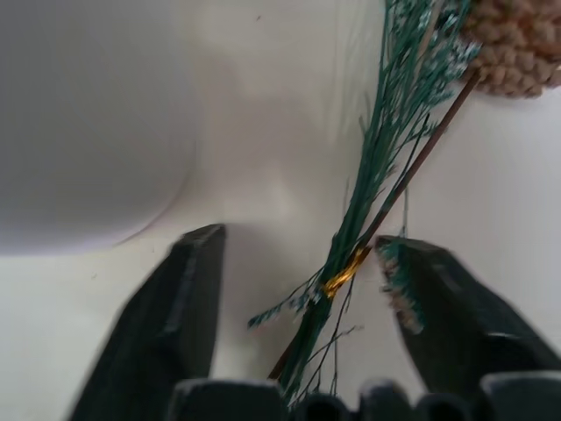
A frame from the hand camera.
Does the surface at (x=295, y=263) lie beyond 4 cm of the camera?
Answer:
yes
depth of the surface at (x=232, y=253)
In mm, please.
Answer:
About 109 mm.
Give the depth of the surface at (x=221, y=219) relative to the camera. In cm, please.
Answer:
11.1 cm.
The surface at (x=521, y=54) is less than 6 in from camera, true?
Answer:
yes
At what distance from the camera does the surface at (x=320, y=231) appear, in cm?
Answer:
It's about 11.3 cm away.
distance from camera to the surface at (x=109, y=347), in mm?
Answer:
That's 61 mm.
